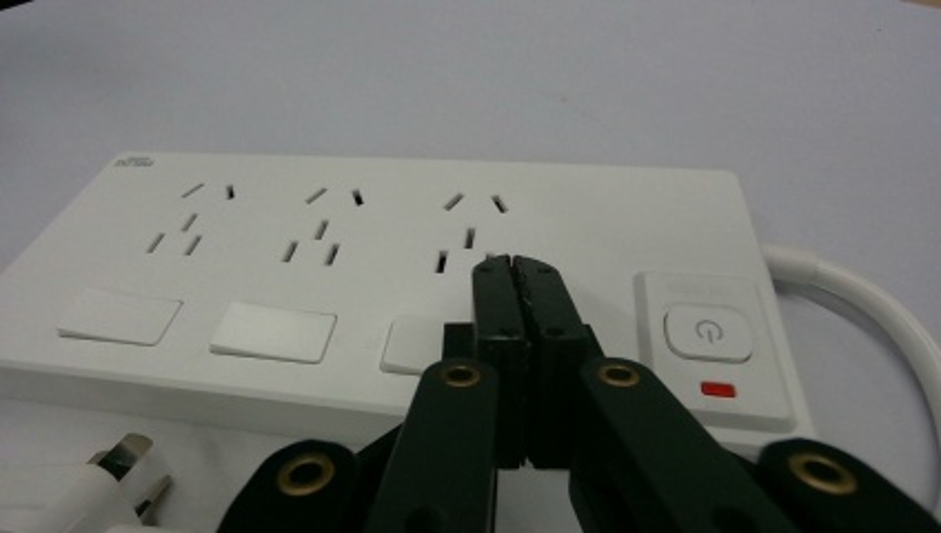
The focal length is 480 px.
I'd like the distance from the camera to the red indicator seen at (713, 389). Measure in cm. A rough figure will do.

10 centimetres.

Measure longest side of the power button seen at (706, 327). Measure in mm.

18 millimetres.

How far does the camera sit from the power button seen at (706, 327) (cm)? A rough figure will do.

11 centimetres.

